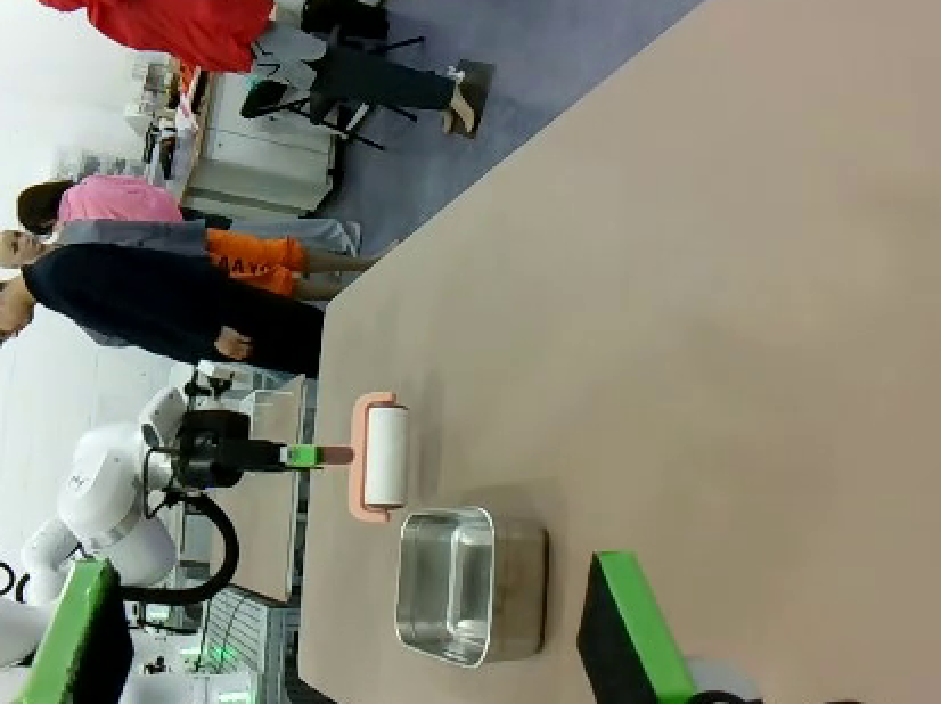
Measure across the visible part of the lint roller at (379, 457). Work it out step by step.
Actual size ≈ 13.6 cm
Opposite edges: (376, 522), (382, 393)
Size in the image = √((382 − 376)² + (522 − 393)²) = 129 px
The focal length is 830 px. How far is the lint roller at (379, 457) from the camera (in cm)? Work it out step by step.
Distance from the camera = focal length × actual size / size in the image = 830 × 13.6 / 129 = 87.5 cm
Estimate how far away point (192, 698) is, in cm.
204.1
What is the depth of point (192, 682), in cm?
206.4
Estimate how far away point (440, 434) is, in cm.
85.7
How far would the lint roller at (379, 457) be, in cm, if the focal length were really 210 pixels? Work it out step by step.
Distance from the camera = focal length × actual size / size in the image = 210 × 13.6 / 129 = 22.1 cm
